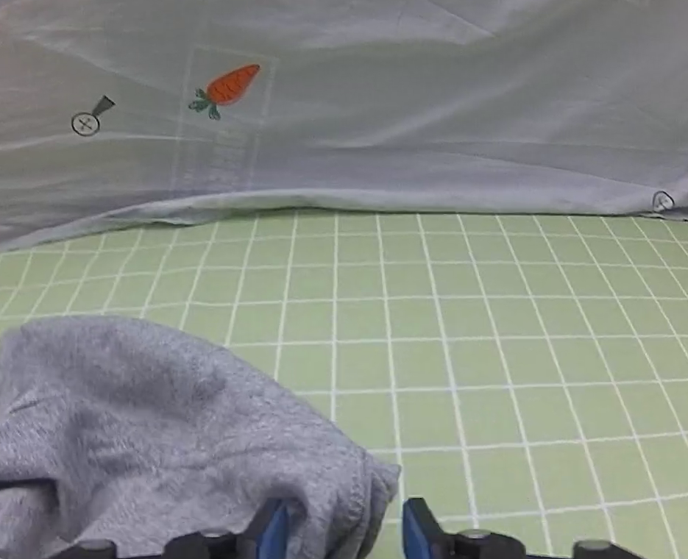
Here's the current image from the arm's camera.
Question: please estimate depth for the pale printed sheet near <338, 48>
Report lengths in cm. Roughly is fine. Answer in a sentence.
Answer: The distance between the lens and the pale printed sheet near <338, 48> is 47 cm.

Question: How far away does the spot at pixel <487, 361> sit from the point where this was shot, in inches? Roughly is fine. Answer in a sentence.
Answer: The depth of the spot at pixel <487, 361> is 14 in.

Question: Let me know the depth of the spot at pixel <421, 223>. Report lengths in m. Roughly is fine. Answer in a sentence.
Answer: The spot at pixel <421, 223> sits 0.51 m from the camera.

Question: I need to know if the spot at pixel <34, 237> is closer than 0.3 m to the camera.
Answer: no

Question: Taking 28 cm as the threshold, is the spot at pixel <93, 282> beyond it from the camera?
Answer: yes

